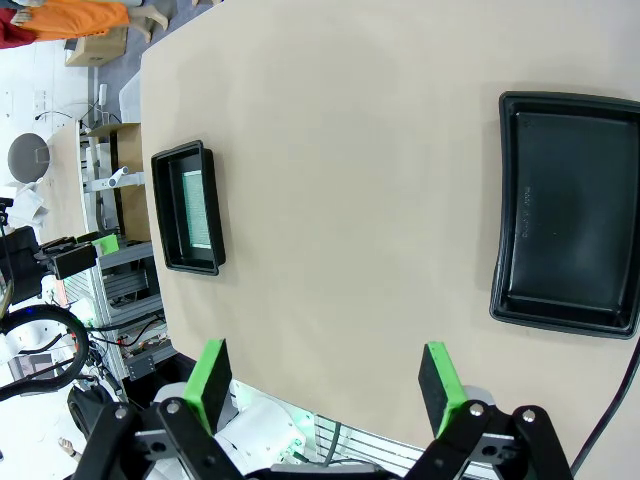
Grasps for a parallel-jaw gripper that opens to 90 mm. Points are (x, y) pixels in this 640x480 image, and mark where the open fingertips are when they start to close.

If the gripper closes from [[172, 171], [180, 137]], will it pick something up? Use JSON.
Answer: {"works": false, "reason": "off_balance"}

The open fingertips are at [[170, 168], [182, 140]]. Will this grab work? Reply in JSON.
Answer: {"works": false, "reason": "finger_hits_object"}

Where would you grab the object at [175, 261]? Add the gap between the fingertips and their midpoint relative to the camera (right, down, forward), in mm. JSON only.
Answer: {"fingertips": [[174, 137], [178, 172]], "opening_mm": 58, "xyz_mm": [-226, -149, 519]}

